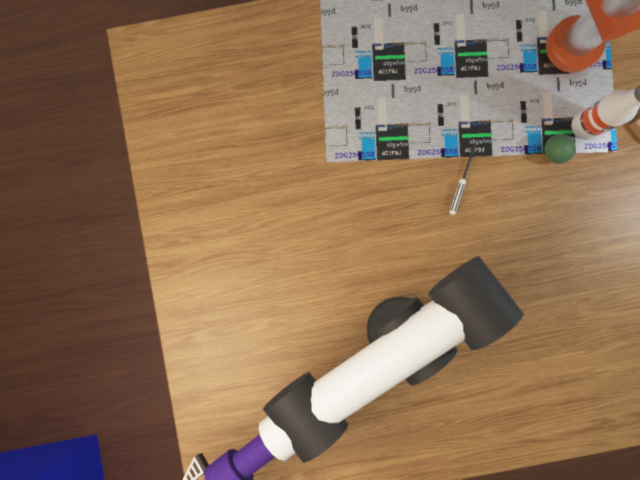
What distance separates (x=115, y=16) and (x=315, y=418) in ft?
5.290

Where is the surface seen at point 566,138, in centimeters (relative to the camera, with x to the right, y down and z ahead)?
(47.0, -19.3, 115.0)

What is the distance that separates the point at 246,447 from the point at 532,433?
561 mm

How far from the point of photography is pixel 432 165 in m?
1.203

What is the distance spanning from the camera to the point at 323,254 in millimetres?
1195

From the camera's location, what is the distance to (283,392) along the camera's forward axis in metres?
1.008

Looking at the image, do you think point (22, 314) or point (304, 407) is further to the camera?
point (22, 314)

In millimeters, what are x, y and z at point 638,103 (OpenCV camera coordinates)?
(526, -225, 997)

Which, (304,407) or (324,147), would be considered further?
(324,147)

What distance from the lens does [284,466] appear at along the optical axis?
1.174 metres

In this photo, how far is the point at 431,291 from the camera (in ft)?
3.085

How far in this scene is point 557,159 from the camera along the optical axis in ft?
3.803

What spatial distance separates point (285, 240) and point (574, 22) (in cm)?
70.8

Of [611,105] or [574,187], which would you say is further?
[574,187]

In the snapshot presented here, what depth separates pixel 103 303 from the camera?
6.415 feet

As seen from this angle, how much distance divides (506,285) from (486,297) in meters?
0.330

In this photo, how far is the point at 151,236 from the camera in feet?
3.939
